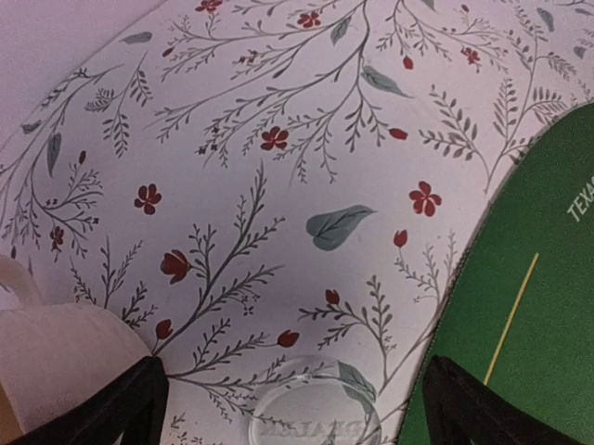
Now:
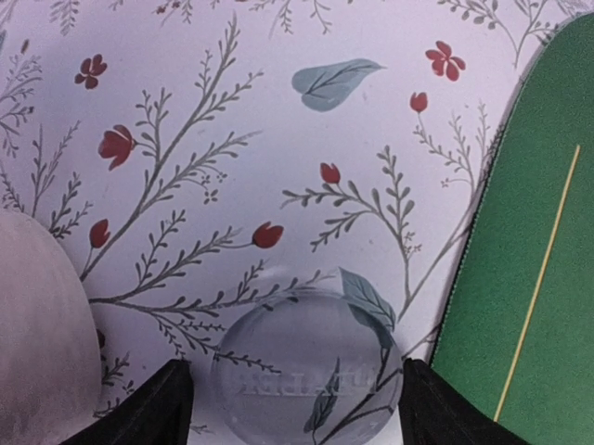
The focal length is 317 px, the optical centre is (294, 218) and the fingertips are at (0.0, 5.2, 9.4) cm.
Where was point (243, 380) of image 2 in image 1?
[269, 433]
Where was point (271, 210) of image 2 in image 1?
[291, 322]
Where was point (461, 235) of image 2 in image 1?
[427, 336]
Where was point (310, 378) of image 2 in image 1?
[315, 433]
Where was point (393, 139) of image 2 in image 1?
[379, 269]
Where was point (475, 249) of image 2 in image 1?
[437, 347]
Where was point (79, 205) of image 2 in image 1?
[146, 306]
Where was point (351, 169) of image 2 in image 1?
[347, 293]
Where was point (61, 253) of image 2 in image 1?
[139, 341]
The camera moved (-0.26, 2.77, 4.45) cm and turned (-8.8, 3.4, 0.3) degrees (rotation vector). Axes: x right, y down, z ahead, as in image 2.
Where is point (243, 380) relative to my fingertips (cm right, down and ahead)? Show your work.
Match in image 1: (269, 433)
Lens distortion: too large to triangulate
Depth ≈ 9.6 cm
Right of the camera ≈ -1.7 cm
Down from the camera ≈ 5.4 cm
Offset = (right, down, depth) − fingertips = (-1.7, 5.4, 9.6) − (0.0, 5.2, 9.4) = (-1.7, 0.2, 0.2) cm
Would closing now pinch that exact spot? yes
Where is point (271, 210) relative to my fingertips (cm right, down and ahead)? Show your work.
Match in image 1: (291, 322)
Lens distortion: too large to triangulate
Depth ≈ 9.9 cm
Right of the camera = (x − centre x) × depth / focal length = (271 − 294) × 9.9 / 317 = -0.7 cm
Down from the camera = (y − centre y) × depth / focal length = (210 − 218) × 9.9 / 317 = -0.2 cm
Offset = (right, down, depth) − fingertips = (-0.7, -0.2, 9.9) − (0.0, 5.2, 9.4) = (-0.7, -5.4, 0.5) cm
Would closing now pinch that exact spot? no
